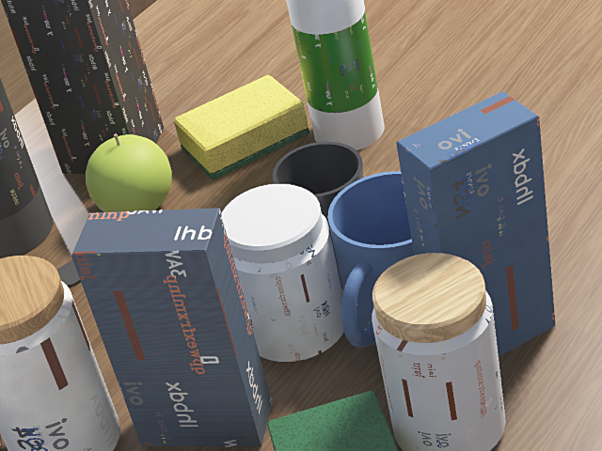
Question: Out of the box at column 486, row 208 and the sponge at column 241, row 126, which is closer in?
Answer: the box

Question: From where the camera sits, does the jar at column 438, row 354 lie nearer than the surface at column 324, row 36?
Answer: yes

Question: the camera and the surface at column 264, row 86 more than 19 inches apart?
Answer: yes

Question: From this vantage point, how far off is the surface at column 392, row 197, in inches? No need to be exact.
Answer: 37 inches

